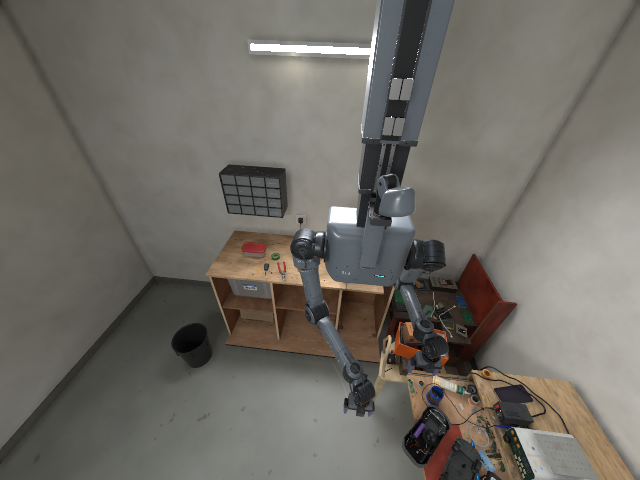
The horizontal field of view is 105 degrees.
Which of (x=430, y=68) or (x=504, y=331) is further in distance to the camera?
(x=504, y=331)

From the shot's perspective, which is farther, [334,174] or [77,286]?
[77,286]

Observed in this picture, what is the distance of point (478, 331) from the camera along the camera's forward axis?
1731mm

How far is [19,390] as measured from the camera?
148.3cm

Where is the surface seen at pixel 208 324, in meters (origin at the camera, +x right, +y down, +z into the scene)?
(-0.993, 0.753, 2.171)

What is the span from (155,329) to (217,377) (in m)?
0.765

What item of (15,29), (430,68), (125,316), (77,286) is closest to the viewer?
(430,68)

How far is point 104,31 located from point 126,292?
6.283 feet

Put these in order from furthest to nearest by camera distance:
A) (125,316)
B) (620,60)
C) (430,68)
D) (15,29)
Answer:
(125,316)
(15,29)
(620,60)
(430,68)

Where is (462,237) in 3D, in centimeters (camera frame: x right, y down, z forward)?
(107.6, -1.9, 183.9)

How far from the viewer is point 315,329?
214.3 cm

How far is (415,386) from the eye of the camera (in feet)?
3.896

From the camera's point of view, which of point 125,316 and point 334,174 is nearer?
point 334,174

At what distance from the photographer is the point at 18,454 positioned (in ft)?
4.769

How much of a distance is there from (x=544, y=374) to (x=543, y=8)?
5.818 ft

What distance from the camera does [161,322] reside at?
2.172 meters

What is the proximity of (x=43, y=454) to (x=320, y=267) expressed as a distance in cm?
199.9

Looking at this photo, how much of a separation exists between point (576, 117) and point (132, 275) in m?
3.347

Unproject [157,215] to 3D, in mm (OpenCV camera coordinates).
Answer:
(-1347, -203, 2019)

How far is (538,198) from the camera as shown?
145.2 centimetres

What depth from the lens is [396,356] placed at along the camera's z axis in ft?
4.899

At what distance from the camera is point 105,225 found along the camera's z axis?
1.939 meters

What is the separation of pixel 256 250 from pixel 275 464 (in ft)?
4.286
